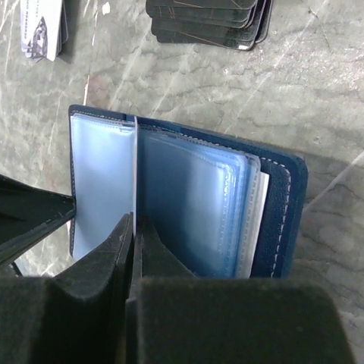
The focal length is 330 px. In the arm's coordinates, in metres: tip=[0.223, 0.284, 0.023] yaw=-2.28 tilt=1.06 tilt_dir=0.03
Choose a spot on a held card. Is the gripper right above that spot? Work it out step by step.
Held card: at (135, 162)
Going straight down, the gripper lands at: (163, 215)
Error right in the image ≈ -0.008 m
Error up in the image ≈ 0.026 m
Image right, in the arm's axes = (cos(yaw), sin(yaw)) = (cos(-2.28), sin(-2.28)) = (-0.651, -0.759)
Image up, in the arm's axes = (-sin(yaw), cos(yaw)) = (0.759, -0.651)
Move = error right · image right + error up · image up = -0.008 · (-0.651, -0.759) + 0.026 · (0.759, -0.651) = (0.025, -0.011) m
Goal = tip + move = (0.223, 0.284) + (0.025, -0.011) = (0.248, 0.273) m
Length of the move = √(0.025² + (-0.011)²) = 0.027 m
Lined up (within 0.02 m)? 0.027 ≥ 0.02, so no
